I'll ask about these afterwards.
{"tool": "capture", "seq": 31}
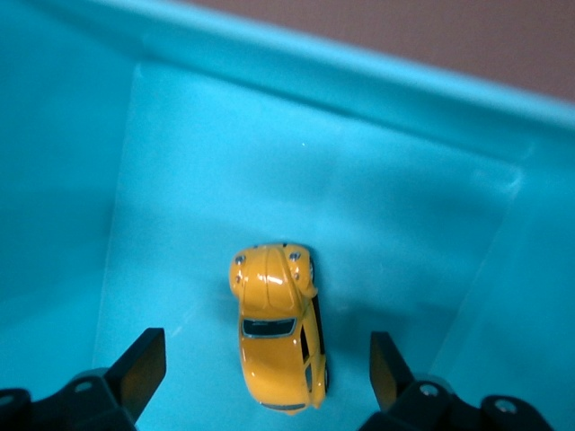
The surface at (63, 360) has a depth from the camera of 22.6cm.
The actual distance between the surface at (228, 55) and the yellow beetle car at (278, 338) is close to 13.7cm.
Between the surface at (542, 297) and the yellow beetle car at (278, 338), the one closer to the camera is the surface at (542, 297).
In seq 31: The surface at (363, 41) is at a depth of 17.7cm.
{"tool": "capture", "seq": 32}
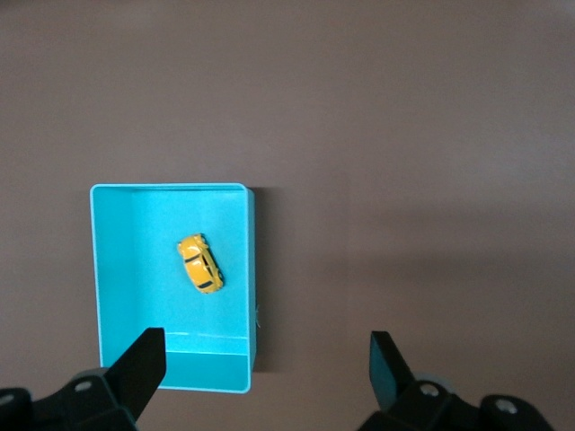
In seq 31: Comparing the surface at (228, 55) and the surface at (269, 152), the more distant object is the surface at (269, 152).
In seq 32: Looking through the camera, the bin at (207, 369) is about 58.6cm away.
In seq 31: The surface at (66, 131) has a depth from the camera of 17.4cm.
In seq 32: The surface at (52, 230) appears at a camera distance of 63.9cm.
